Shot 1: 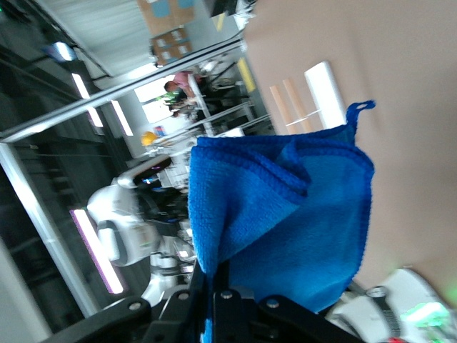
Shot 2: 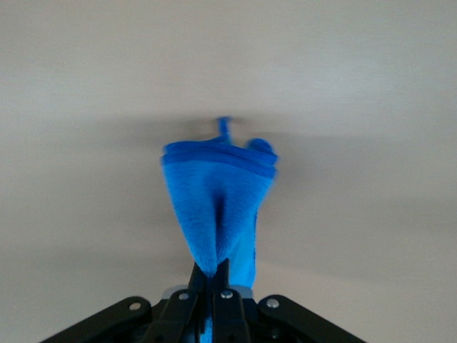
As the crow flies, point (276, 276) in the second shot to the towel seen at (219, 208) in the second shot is 6.8 inches.
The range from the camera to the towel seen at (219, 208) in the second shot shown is 6.2 inches.
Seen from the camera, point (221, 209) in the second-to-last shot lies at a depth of 6.0 inches.
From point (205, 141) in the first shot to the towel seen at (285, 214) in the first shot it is 2.3 inches.
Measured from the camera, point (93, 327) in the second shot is 3.8 inches away.
